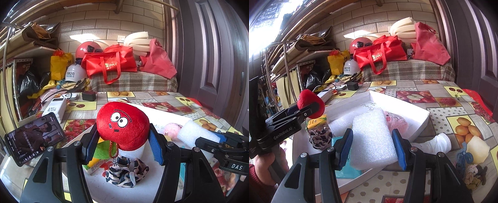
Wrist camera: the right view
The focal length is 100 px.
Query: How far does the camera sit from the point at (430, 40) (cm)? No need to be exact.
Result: Looks like 47 centimeters.
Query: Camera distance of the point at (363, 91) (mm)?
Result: 506 millimeters or so.
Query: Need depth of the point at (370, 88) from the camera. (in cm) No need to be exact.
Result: Roughly 54 centimeters.
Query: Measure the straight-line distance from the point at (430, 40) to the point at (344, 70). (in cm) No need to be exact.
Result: About 80 centimeters, straight-line.
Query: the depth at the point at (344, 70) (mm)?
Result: The camera is 863 millimeters from the point at (344, 70).
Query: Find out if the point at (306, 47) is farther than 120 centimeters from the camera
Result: Nope
